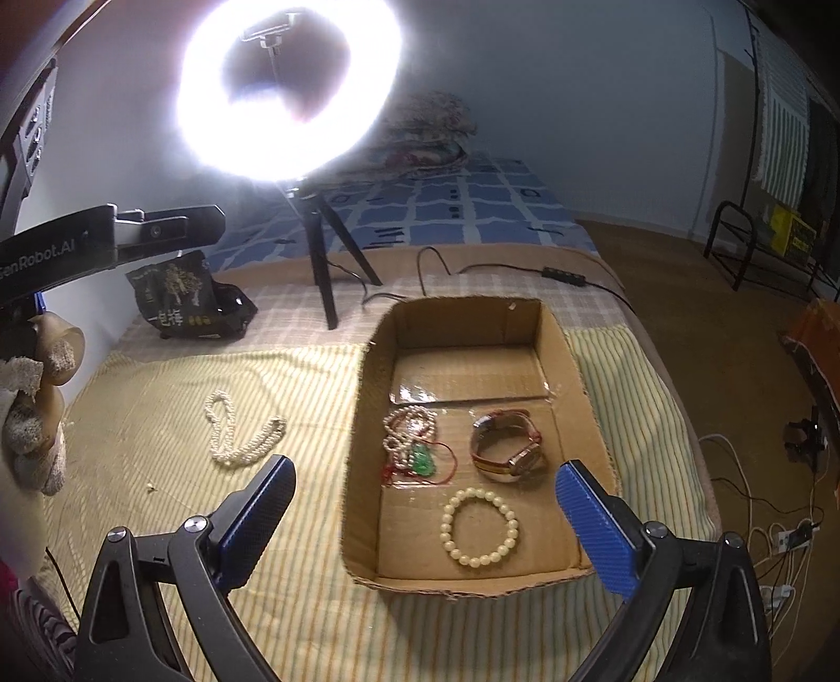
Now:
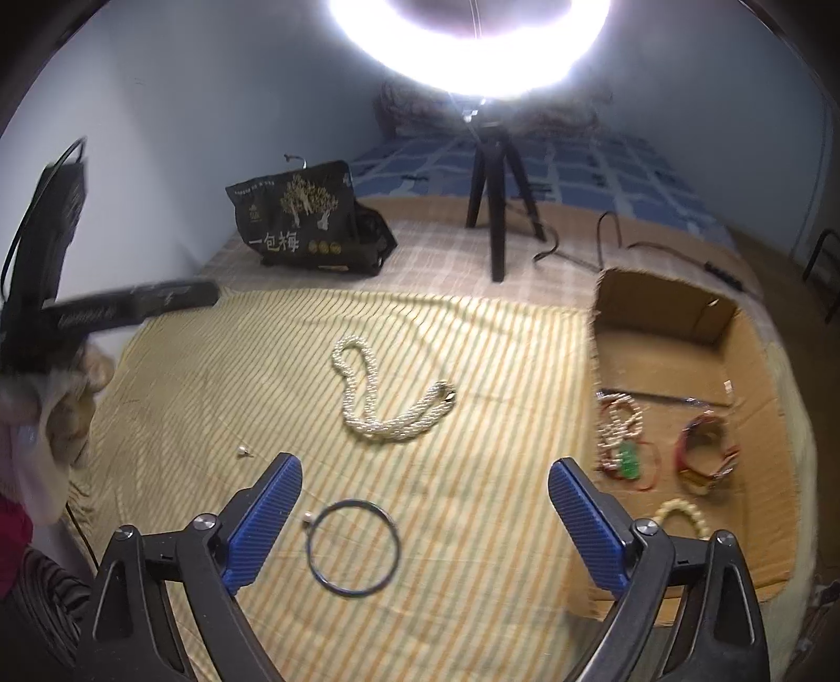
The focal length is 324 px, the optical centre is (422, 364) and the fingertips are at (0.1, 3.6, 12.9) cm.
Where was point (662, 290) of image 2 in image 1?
[457, 308]
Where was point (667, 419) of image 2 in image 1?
[468, 420]
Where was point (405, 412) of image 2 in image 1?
[250, 443]
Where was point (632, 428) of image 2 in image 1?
[424, 432]
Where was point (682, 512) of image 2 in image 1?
[481, 499]
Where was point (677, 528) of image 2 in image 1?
[477, 514]
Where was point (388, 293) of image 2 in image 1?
[244, 353]
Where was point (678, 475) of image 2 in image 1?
[475, 467]
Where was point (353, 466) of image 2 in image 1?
[218, 487]
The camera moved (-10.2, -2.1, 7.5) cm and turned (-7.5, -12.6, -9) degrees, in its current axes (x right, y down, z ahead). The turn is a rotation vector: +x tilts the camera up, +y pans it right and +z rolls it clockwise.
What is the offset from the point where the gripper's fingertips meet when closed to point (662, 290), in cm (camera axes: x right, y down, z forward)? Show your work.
In image 1: (457, 308)
Lens distortion: too large to triangulate
Depth by eye ~ 22.8 cm
Right of the camera ~ 21.7 cm
Down from the camera ~ -6.7 cm
Offset = (right, down, depth) - fingertips = (21.7, -6.7, 22.8) - (0.1, 3.6, 12.9) = (21.6, -10.3, 9.9) cm
Between the fingers? no
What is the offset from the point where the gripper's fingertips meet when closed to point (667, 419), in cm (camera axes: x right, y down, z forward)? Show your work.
In image 1: (468, 420)
Lens distortion: too large to triangulate
Depth by eye ~ 20.4 cm
Right of the camera ~ 19.8 cm
Down from the camera ~ 4.5 cm
Offset = (right, down, depth) - fingertips = (19.8, 4.5, 20.4) - (0.1, 3.6, 12.9) = (19.7, 0.9, 7.5) cm
Between the fingers? no
